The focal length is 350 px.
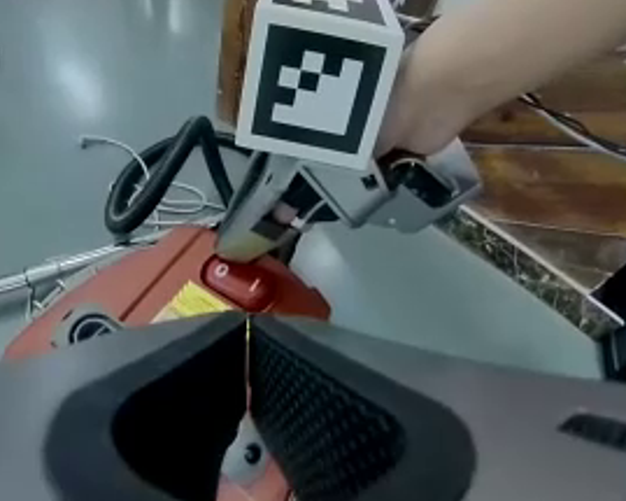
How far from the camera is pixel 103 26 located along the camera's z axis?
1173 mm

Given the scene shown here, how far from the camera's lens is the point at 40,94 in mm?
853

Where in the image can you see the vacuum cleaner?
[115, 311]

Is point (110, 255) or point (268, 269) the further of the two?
point (110, 255)

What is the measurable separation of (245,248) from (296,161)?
0.320 ft

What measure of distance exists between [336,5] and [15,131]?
3.566 ft

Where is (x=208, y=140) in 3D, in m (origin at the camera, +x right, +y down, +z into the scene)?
(-0.214, -0.220, 0.674)

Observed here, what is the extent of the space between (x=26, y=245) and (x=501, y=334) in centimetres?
108.3

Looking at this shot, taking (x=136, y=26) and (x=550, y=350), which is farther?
(x=136, y=26)

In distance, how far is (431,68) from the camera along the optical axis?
14.9cm

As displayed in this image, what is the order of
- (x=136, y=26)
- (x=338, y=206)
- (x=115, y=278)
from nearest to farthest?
(x=338, y=206), (x=115, y=278), (x=136, y=26)

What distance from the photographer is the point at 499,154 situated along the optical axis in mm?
745

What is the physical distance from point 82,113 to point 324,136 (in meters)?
1.061

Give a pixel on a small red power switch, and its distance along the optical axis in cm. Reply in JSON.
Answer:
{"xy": [236, 283], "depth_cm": 26.8}

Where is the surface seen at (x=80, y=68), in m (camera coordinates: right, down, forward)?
(-0.842, -0.626, 0.975)

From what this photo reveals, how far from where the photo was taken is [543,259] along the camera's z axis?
83.4 cm

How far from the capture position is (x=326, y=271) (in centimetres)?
81.1

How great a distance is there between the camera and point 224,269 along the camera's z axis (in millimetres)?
271

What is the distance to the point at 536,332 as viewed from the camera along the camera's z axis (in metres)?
0.855
